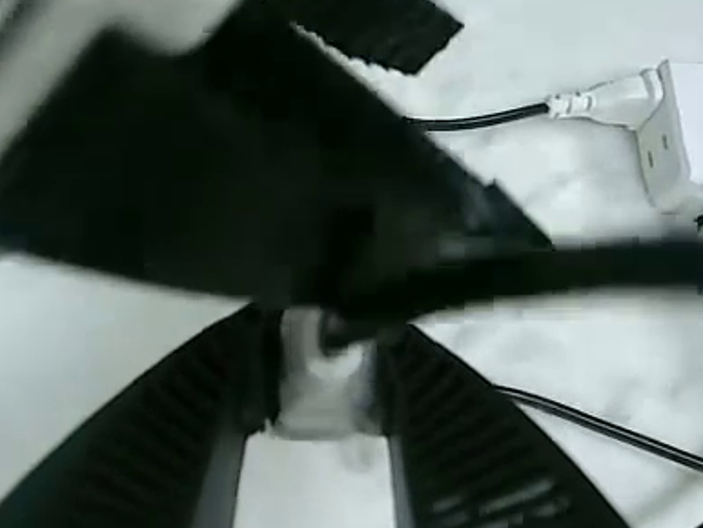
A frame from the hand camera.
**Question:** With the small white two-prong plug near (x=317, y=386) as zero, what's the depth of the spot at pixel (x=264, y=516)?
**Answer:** Seen from the camera, the spot at pixel (x=264, y=516) lies further off than the small white two-prong plug near (x=317, y=386) by about 3.8 inches.

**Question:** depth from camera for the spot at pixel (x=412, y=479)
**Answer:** Seen from the camera, the spot at pixel (x=412, y=479) lies at a depth of 3.8 inches.

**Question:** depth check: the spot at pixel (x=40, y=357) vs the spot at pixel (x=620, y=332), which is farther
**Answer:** When the spot at pixel (x=40, y=357) and the spot at pixel (x=620, y=332) are compared by camera distance, the farther is the spot at pixel (x=620, y=332).

